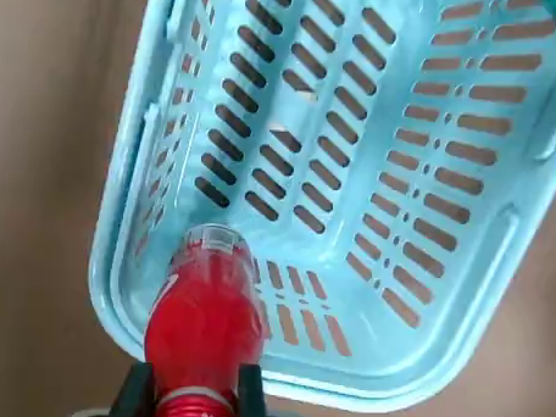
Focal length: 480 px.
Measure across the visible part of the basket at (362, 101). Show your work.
Physical size ≈ 23.4 cm
Edge pixels: (123, 107), (547, 203)
Apparent size = √((547 − 123)² + (203 − 107)²) = 435 px
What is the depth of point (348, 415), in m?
0.514
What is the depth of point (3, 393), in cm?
48.2
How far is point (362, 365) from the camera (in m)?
0.307
